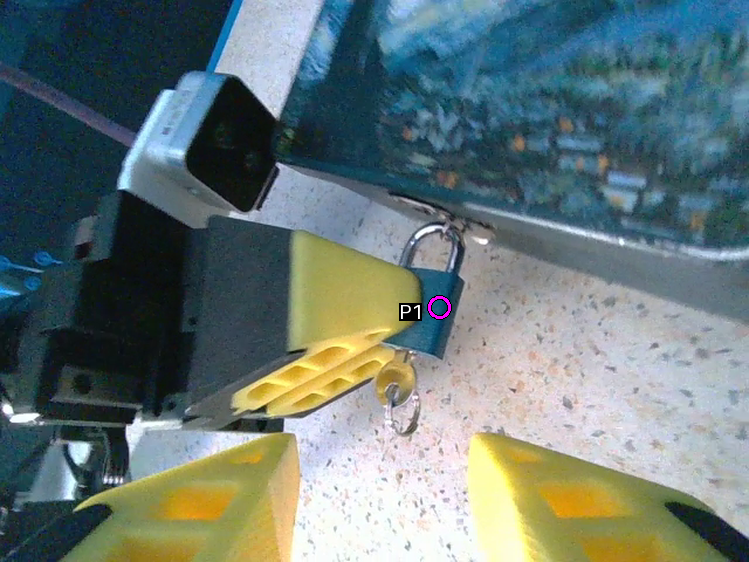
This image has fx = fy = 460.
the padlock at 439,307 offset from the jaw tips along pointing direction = 49 mm
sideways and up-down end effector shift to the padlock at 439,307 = 17 mm to the right, then 8 mm up
